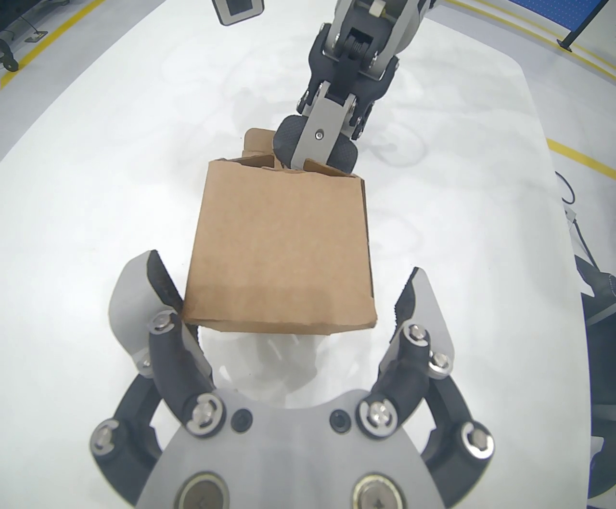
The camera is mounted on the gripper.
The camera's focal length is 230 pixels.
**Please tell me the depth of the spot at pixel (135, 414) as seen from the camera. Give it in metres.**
0.070 metres from the camera.

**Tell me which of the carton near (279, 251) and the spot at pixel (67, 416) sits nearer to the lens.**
The carton near (279, 251) is nearer.

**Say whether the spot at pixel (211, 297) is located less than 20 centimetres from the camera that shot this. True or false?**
True

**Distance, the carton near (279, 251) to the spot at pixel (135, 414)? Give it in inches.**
3.0 inches

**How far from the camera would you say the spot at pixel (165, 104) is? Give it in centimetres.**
It's roughly 23.2 centimetres from the lens.

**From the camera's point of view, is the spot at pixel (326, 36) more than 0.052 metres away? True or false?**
True

